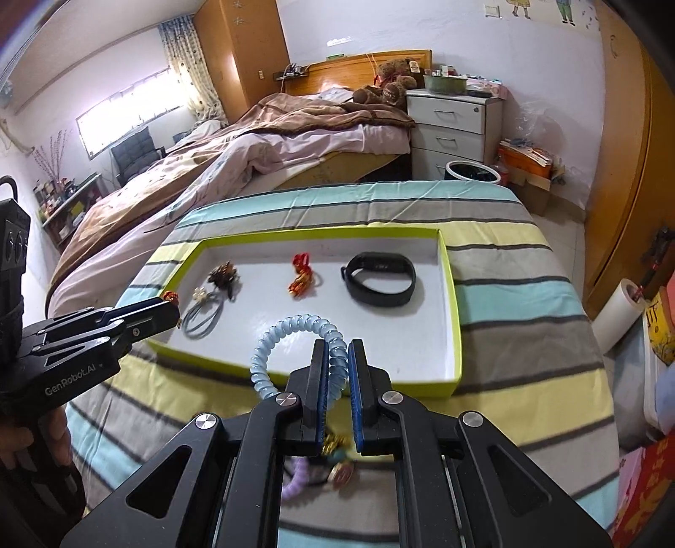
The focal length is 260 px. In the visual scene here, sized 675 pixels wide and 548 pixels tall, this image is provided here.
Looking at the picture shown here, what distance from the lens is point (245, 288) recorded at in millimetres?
259

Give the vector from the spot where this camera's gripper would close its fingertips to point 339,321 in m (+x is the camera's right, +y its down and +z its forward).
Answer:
(0.003, -0.005, 0.083)

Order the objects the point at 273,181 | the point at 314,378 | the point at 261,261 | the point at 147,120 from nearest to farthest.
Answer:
the point at 314,378 → the point at 261,261 → the point at 273,181 → the point at 147,120

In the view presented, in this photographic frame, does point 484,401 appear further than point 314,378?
Yes

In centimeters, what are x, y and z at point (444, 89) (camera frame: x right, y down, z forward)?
(47.9, -84.8, 83.0)

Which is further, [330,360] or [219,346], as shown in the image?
[219,346]

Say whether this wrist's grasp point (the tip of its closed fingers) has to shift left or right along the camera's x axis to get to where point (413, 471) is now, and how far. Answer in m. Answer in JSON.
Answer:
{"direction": "right", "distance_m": 0.016}

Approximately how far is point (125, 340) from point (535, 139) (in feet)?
5.363

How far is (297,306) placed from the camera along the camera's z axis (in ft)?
0.757

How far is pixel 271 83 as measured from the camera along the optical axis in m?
1.803

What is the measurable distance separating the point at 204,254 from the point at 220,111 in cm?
273.0

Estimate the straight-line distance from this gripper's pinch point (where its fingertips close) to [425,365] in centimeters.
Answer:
8.0

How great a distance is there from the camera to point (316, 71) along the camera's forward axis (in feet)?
5.264

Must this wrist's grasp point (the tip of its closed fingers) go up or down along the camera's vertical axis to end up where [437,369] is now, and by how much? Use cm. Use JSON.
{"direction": "down", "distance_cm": 2.5}

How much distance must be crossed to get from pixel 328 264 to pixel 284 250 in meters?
0.053

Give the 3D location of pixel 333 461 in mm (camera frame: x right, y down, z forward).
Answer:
(-1, 106, 129)

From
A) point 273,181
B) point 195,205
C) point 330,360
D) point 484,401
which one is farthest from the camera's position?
point 273,181

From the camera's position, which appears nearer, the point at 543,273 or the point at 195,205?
the point at 543,273

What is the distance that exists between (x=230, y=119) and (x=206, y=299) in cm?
273.4

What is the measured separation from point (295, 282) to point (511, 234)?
249 mm

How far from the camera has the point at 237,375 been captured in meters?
0.187

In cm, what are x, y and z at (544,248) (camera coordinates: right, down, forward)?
(24.0, -4.0, 22.4)

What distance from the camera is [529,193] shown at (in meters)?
1.005

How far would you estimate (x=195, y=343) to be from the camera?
218 mm

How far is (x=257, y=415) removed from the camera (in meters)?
0.066

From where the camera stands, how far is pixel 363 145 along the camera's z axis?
0.945m

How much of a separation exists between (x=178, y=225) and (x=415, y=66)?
1.442 metres
